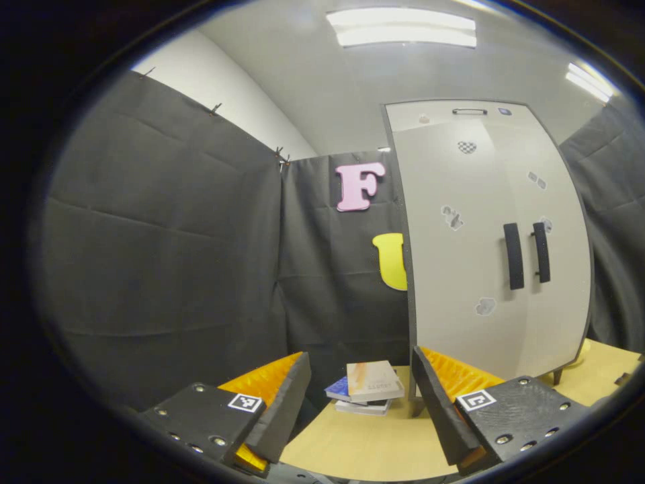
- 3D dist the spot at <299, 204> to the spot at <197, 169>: 64.6 cm
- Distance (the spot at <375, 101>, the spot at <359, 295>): 239.9 cm
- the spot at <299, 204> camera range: 125.9 cm
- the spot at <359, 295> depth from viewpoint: 102.9 cm
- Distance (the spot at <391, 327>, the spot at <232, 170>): 120.1 cm
